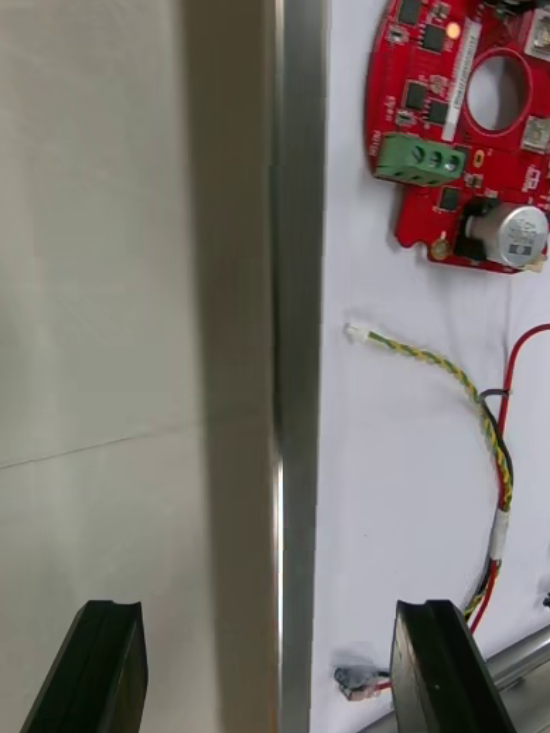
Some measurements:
[request] Which one is less deep in the scene, the spot at pixel <105, 510> or the spot at pixel <55, 246>?
[reply] spot at pixel <55, 246>
[request] By what amount is the spot at pixel <368, 437> deeper than the spot at pixel <94, 391> in cm?
[reply] 5.0
[request] Compared with the spot at pixel <422, 273>, is the spot at pixel <144, 389> farther from the camera?
[reply] nope
[request] How far is the round red circuit board @ <496, 79> located from the spot at pixel <94, 391> in cm?
[reply] 13.3
[request] Estimate depth: the round red circuit board @ <496, 79>. Report lengths in cm.
[reply] 14.7
[request] I need the actual distance from the spot at pixel <368, 437> to the spot at pixel <450, 147>, not the on-screen one. Report lengths in cm.
[reply] 9.0
